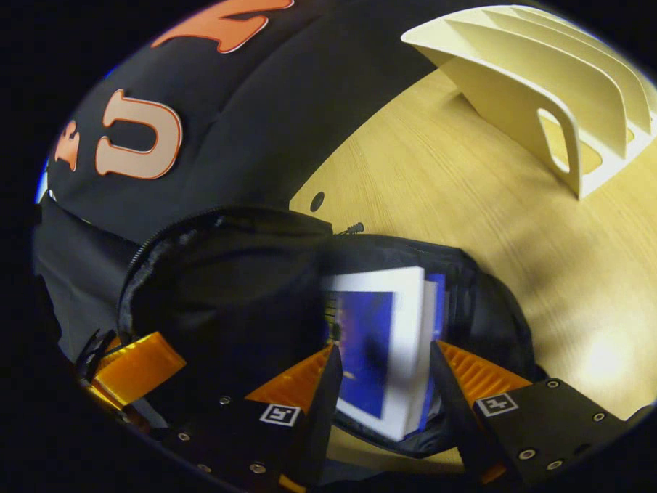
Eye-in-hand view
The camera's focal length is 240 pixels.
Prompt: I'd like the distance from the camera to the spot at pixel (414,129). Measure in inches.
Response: 13.7

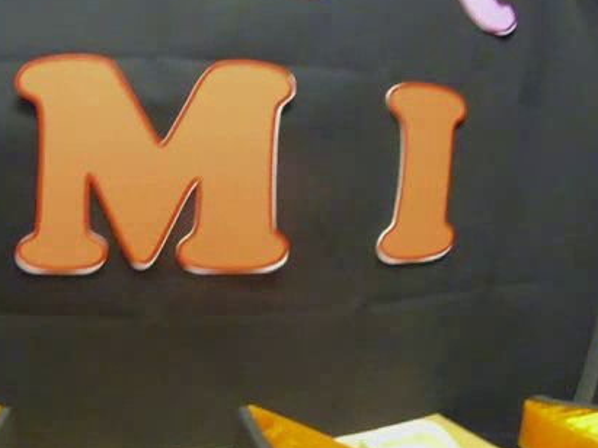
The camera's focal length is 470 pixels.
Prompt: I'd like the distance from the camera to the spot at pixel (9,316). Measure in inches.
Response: 20.7

